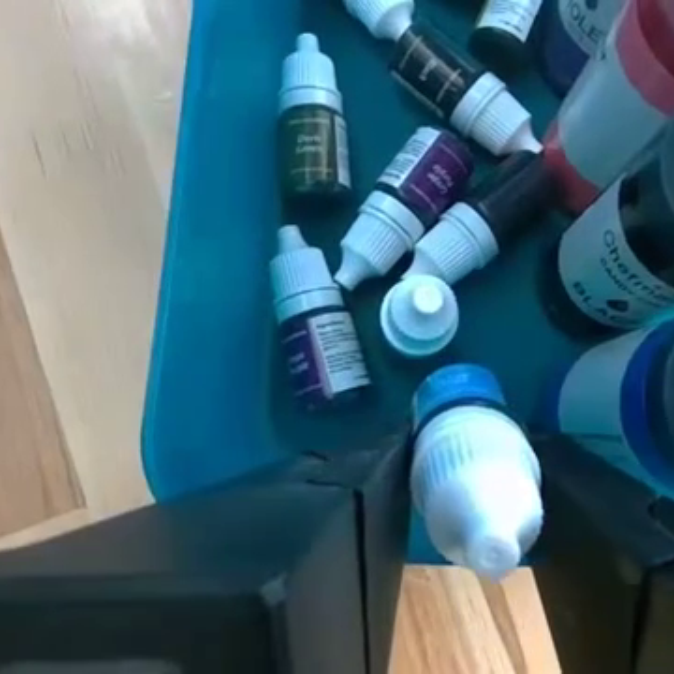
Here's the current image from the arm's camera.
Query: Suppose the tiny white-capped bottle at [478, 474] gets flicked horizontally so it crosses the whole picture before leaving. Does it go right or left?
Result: Left
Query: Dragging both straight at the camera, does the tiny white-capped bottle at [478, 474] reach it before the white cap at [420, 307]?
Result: Yes
